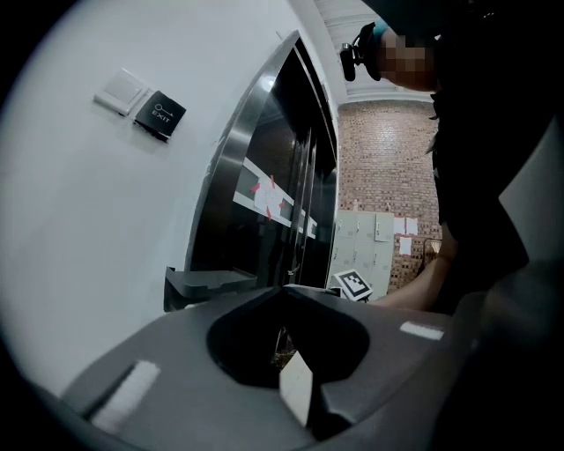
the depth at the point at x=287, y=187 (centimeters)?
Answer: About 108.0 cm from the camera.
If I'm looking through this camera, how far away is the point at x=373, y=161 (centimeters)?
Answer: About 226.0 cm.
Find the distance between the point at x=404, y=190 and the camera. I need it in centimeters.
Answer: 191.6 cm or so.
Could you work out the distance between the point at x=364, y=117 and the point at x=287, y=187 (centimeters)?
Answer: Straight line: 350.6 cm.
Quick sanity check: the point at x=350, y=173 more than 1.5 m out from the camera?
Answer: yes
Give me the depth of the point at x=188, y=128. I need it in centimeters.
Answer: I'd estimate 23.0 cm.
